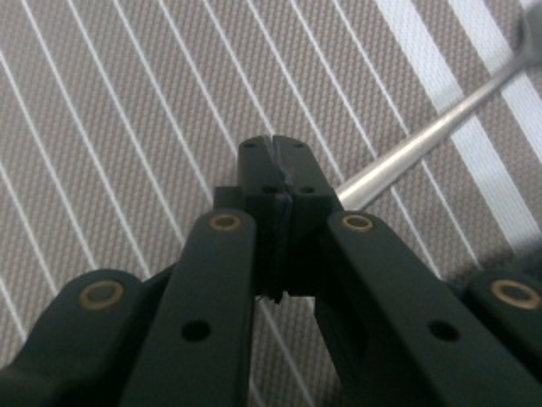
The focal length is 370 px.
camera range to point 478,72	4.8 in
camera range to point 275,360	4.1 in
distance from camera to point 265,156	3.8 in
